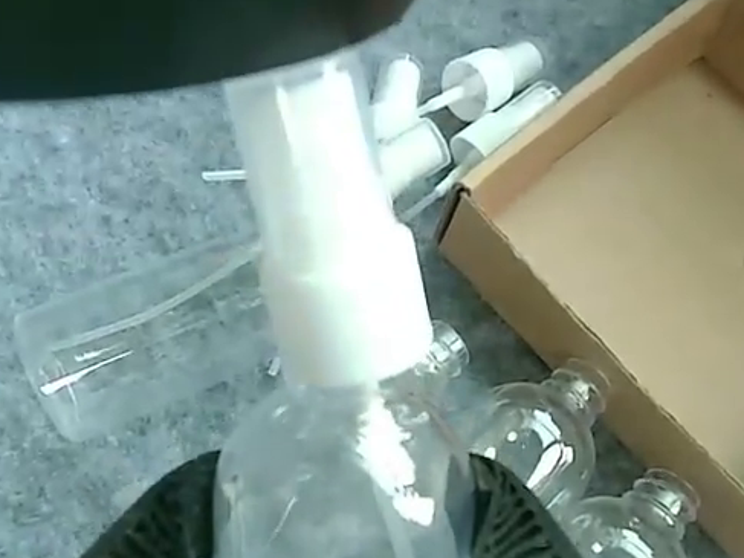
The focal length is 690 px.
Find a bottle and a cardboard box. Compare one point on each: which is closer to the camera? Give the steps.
Bottle: pixel (532, 428), depth ≈ 20.3 cm
Cardboard box: pixel (646, 234), depth ≈ 26.0 cm
Comparison: 20.3 < 26.0
Answer: bottle
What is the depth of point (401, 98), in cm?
25.2
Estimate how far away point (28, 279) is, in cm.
23.3
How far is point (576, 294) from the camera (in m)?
0.248
